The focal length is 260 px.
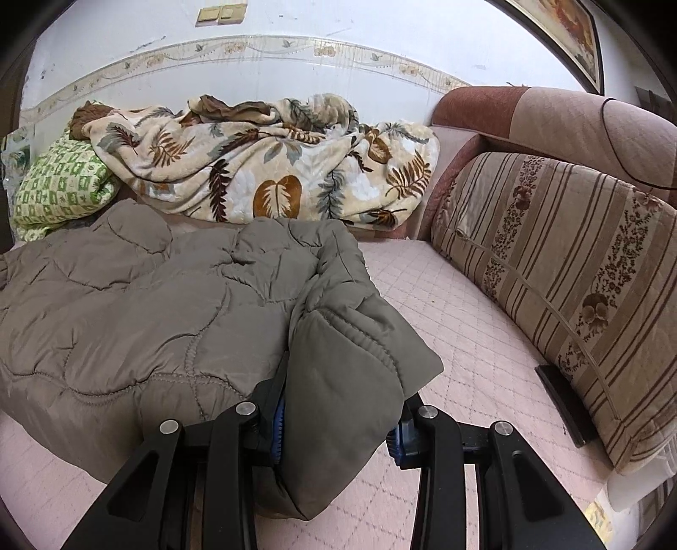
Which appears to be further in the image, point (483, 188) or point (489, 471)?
point (483, 188)

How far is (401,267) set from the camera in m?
0.53

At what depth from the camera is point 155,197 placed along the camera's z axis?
45.7 cm

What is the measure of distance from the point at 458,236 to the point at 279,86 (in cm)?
72.0

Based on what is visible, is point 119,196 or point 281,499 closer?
point 281,499

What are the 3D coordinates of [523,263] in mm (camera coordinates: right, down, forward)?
(353, -53, 392)

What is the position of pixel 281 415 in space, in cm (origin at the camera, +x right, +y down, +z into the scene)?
(-1.9, 4.4, 8.4)

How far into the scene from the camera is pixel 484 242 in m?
0.50

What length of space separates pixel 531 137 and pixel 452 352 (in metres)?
0.51

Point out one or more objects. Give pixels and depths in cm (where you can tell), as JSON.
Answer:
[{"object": "seat", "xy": [457, 339], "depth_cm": 36.1}, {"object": "striped back cushion", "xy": [563, 271]}]

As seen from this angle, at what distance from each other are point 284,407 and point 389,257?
0.51 metres

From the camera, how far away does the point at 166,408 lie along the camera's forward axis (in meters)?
0.10

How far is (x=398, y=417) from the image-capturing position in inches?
3.15

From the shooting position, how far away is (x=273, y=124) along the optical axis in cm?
57.1

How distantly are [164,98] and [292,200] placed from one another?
0.67 metres

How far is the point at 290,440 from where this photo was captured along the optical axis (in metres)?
0.08

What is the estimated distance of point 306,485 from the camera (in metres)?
0.07

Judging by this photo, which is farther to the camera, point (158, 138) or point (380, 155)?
point (380, 155)
